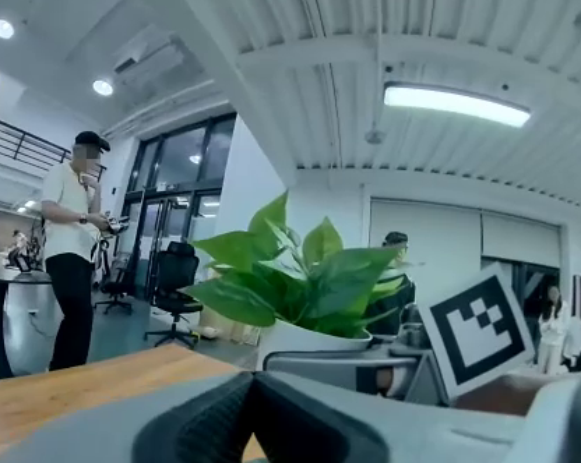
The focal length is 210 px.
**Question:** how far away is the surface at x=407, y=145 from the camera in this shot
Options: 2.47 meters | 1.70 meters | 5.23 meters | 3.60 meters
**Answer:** 2.47 meters

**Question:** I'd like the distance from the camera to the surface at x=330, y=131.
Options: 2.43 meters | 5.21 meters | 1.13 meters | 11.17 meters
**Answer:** 2.43 meters

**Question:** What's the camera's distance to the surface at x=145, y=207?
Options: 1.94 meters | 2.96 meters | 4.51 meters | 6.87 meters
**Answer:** 4.51 meters

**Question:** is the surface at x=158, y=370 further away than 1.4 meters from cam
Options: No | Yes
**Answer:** No

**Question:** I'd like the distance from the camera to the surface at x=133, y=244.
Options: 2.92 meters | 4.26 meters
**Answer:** 4.26 meters

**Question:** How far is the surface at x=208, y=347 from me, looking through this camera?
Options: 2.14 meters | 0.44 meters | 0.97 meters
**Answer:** 2.14 meters

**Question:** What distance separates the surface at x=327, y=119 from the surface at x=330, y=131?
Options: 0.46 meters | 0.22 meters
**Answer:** 0.22 meters

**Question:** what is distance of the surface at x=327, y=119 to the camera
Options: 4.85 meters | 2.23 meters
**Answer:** 2.23 meters

